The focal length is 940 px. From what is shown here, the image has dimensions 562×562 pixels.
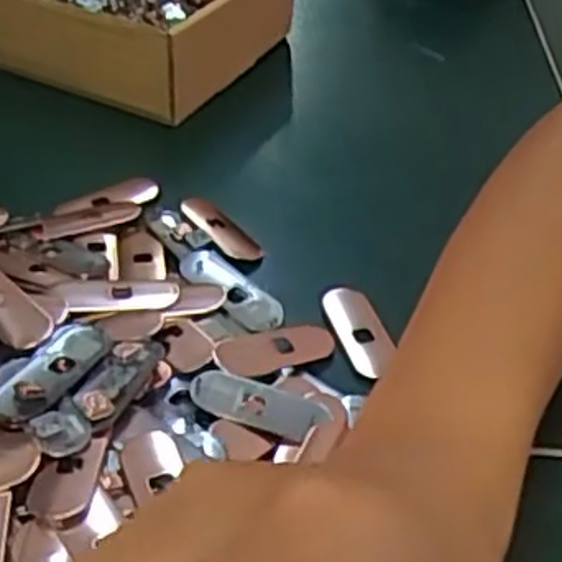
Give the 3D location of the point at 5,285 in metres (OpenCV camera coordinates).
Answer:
(-0.103, 0.001, 0.351)

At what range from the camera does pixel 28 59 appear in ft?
1.63

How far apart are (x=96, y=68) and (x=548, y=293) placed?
0.928 ft

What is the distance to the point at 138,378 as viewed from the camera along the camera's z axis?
321 mm

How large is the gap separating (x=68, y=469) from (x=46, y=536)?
22mm

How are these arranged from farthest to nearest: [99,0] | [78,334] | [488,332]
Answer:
[99,0] → [78,334] → [488,332]

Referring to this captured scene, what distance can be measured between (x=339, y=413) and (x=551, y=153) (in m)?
0.13

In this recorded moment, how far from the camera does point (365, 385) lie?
1.129 ft

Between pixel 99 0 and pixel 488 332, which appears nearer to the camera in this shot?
pixel 488 332

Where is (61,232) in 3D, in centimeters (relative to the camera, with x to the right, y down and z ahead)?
(-9.3, -2.1, 39.8)

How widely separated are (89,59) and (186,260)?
151 mm

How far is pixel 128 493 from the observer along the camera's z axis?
0.29m

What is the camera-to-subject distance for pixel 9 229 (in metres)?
0.39

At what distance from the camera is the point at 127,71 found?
470mm

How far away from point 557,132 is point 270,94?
21.0 cm

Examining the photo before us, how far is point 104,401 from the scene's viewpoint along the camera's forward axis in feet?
1.00

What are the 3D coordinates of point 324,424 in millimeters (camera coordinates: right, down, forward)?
(15, 48, 320)

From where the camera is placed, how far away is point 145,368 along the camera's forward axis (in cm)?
32.5

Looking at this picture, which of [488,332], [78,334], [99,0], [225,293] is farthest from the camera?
[99,0]

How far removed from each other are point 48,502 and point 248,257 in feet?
0.50

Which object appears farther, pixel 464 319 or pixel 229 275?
pixel 229 275

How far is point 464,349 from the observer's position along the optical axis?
277mm

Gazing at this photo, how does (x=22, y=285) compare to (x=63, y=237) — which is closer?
(x=22, y=285)
